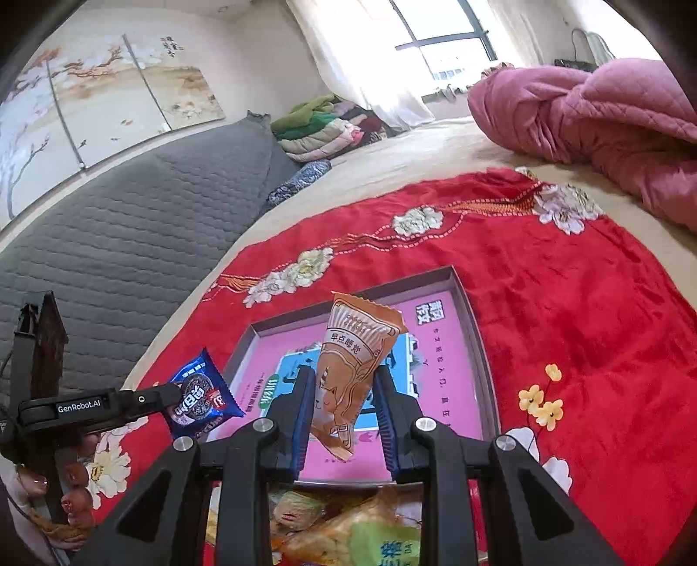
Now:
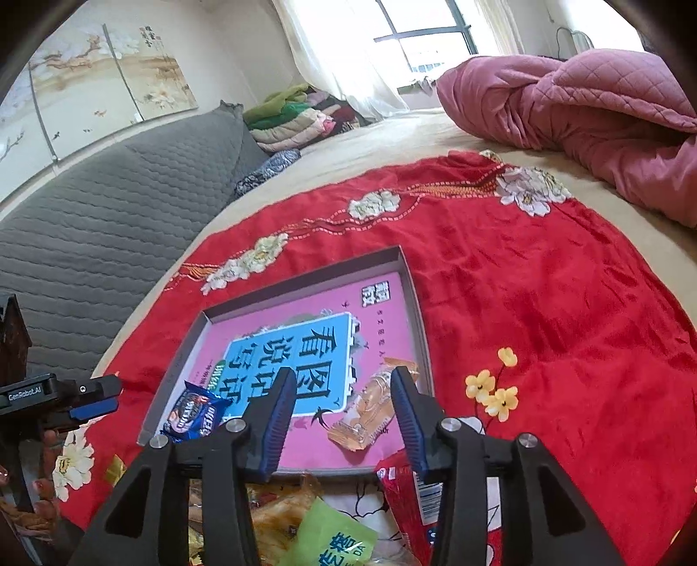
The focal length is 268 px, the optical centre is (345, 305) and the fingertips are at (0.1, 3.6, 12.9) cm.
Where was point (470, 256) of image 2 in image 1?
[516, 276]
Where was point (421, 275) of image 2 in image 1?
[472, 294]
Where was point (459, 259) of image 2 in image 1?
[507, 279]
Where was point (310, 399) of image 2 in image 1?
[373, 414]
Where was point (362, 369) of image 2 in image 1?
[423, 385]
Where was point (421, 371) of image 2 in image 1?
[478, 387]
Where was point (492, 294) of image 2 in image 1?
[538, 313]
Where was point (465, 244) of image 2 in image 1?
[511, 264]
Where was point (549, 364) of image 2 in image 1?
[587, 377]
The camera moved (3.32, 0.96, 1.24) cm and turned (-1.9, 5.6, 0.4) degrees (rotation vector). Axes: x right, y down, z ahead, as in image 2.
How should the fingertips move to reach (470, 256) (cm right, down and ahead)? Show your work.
Match in image 1: (516, 276)
Lens distortion: too large to triangulate
Depth by eye ≈ 25.2 cm
Right of the camera ≈ 12.9 cm
Down from the camera ≈ -5.1 cm
Offset = (right, down, depth) − fingertips = (12.9, -5.1, 25.2) − (0.1, 3.6, 12.9) = (12.8, -8.7, 12.3) cm
If I closed now, would that point be between the fingertips? no
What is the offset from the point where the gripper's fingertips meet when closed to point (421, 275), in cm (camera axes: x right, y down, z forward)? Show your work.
Match in image 1: (472, 294)
Lens distortion: too large to triangulate
Depth by eye ≈ 27.1 cm
Right of the camera ≈ 8.0 cm
Down from the camera ≈ -3.1 cm
Offset = (right, down, depth) − fingertips = (8.0, -3.1, 27.1) − (0.1, 3.6, 12.9) = (7.9, -6.7, 14.2) cm
If I closed now, would that point be between the fingertips? no
